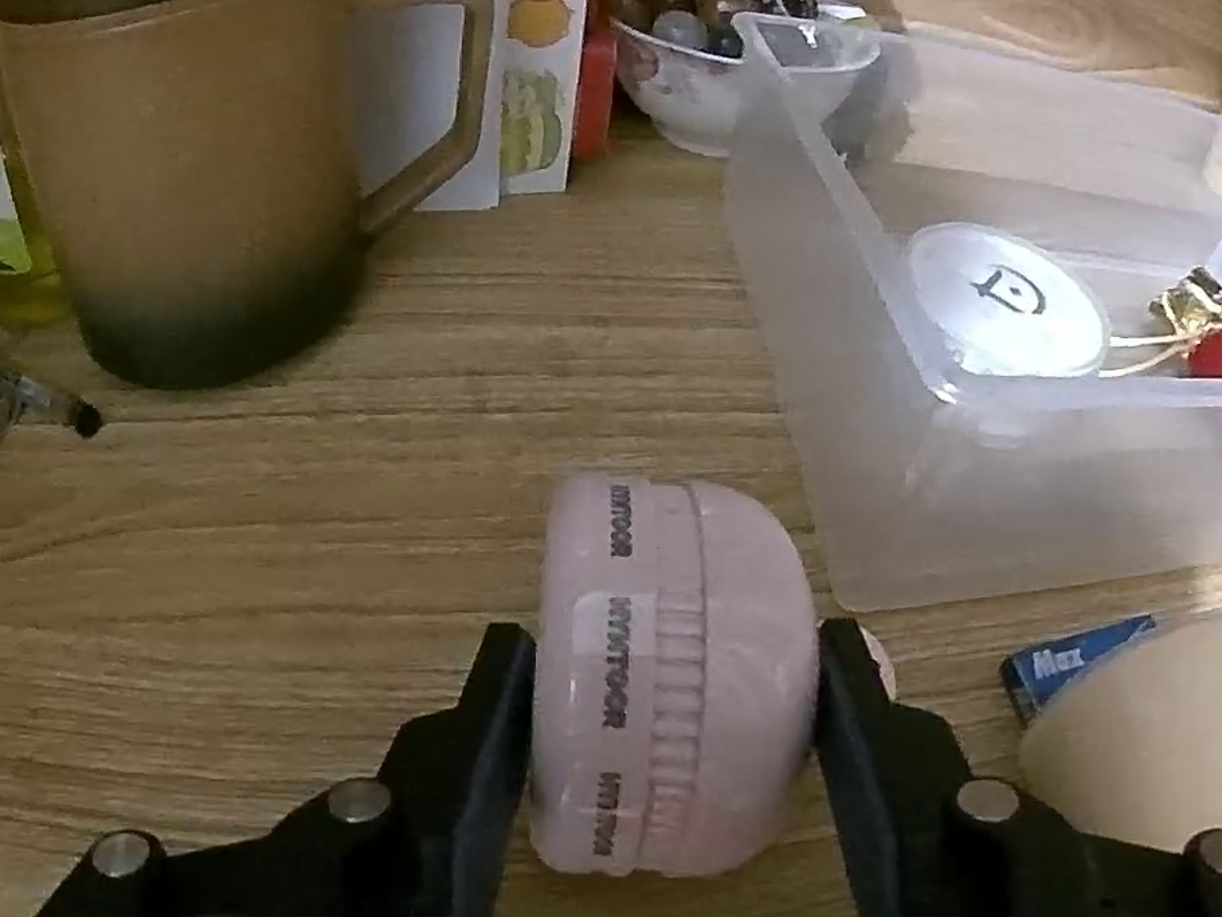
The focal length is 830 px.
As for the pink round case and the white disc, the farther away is the white disc.
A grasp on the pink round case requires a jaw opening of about 3.3 cm.
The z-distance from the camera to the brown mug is 13.8 cm.
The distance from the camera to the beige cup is 10.5 cm.
